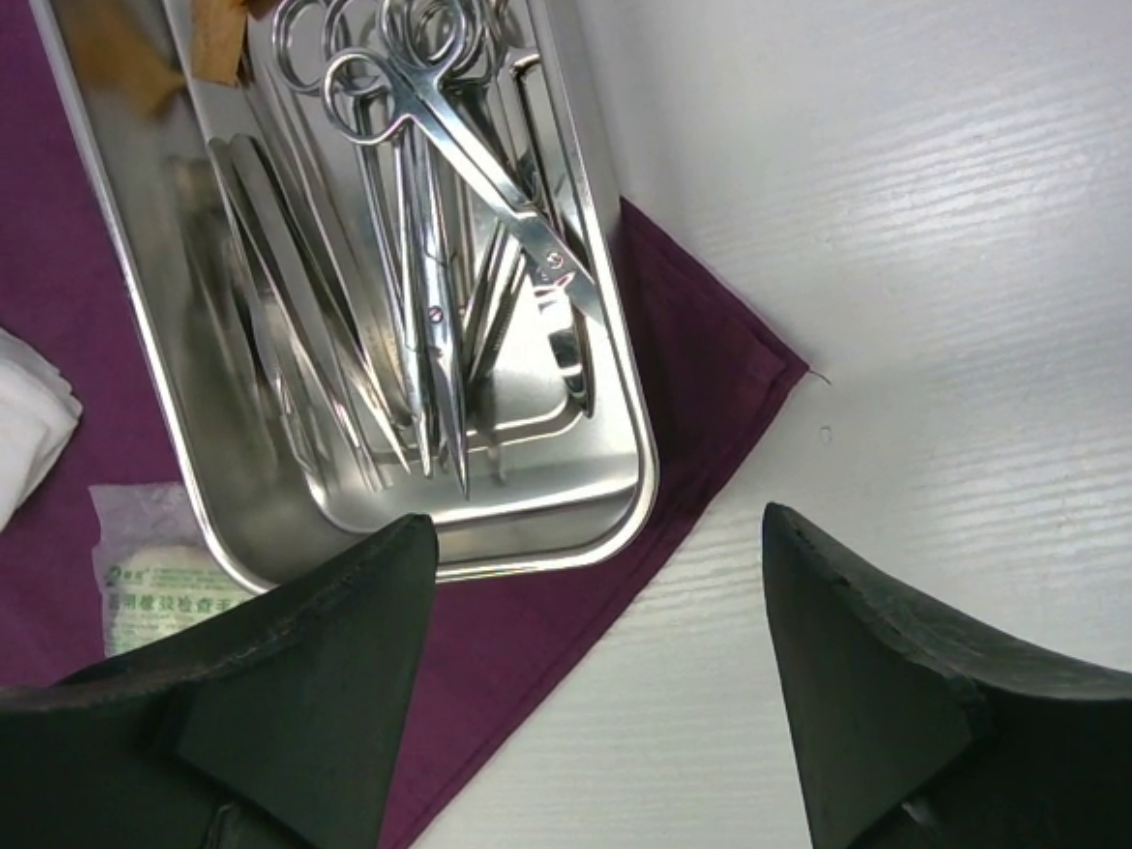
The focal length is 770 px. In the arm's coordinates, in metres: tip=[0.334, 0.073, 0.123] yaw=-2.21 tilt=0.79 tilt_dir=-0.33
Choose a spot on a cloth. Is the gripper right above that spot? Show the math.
Cloth: at (41, 412)
Going straight down, the gripper lands at: (662, 478)
Error right in the picture ~ -0.265 m
Error up in the picture ~ 0.010 m
Picture right, in the arm's axes = (cos(yaw), sin(yaw)) = (cos(-2.21), sin(-2.21)) = (-0.597, -0.803)
Picture up, in the arm's axes = (-sin(yaw), cos(yaw)) = (0.803, -0.597)
Move = error right * picture right + error up * picture up = -0.265 * (-0.597, -0.803) + 0.010 * (0.803, -0.597) = (0.166, 0.207) m
Target = tip + move = (0.334, 0.073) + (0.166, 0.207) = (0.500, 0.280) m
Distance to move = sqrt(0.166**2 + 0.207**2) = 0.265 m
Lined up (within 0.02 m)? 0.265 >= 0.02, so no
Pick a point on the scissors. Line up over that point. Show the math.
Scissors: at (411, 74)
Going straight down, the gripper lands at: (662, 478)
Error right in the picture ~ -0.080 m
Error up in the picture ~ 0.115 m
Picture right, in the arm's axes = (cos(yaw), sin(yaw)) = (cos(-2.21), sin(-2.21)) = (-0.597, -0.803)
Picture up, in the arm's axes = (-sin(yaw), cos(yaw)) = (0.803, -0.597)
Move = error right * picture right + error up * picture up = -0.080 * (-0.597, -0.803) + 0.115 * (0.803, -0.597) = (0.140, -0.004) m
Target = tip + move = (0.334, 0.073) + (0.140, -0.004) = (0.474, 0.069) m
Distance to move = sqrt(0.140**2 + (-0.004)**2) = 0.140 m
Lined up before the move (within 0.02 m)? 0.140 >= 0.02, so no
